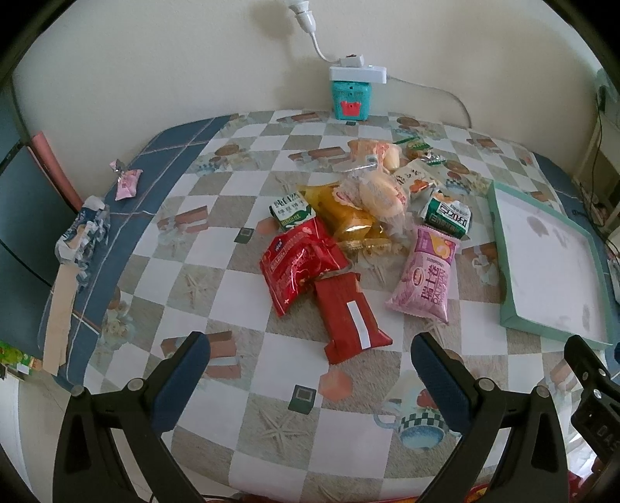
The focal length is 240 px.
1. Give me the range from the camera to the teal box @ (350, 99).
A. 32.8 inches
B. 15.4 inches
B
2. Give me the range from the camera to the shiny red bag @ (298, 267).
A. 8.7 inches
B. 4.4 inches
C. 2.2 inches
A
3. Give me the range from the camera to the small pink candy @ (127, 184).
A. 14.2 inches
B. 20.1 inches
A
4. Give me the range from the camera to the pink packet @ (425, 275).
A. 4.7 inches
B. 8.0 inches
B
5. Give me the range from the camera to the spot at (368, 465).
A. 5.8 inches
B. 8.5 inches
A
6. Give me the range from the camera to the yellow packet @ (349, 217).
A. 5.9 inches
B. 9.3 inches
B
